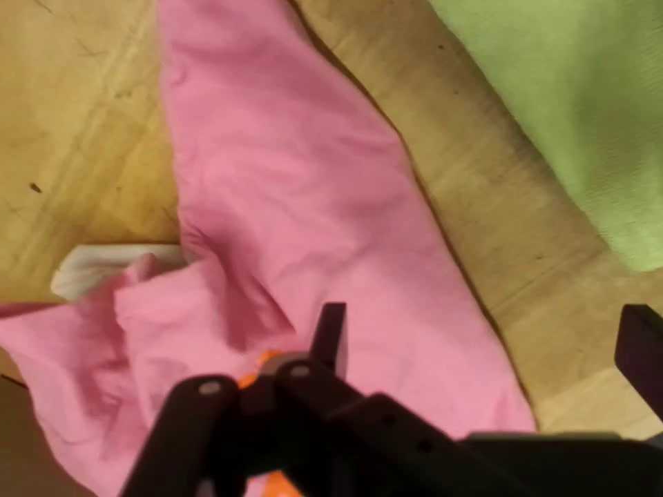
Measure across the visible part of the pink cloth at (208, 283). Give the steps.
Actual size: about 20.7 cm
Edge pixels: (22, 376), (416, 180)
Size in pixels = sqrt((416 - 22)^2 + (376 - 180)^2) = 440 px
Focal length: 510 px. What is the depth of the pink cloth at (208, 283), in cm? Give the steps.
Depth = focal length * actual size / size in pixels = 510 * 20.7 / 440 = 24.0 cm
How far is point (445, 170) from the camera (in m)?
0.254
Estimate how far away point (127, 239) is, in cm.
28.9
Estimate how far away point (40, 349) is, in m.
0.228
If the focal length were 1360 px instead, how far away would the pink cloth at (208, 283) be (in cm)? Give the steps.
Depth = focal length * actual size / size in pixels = 1360 * 20.7 / 440 = 64.0 cm
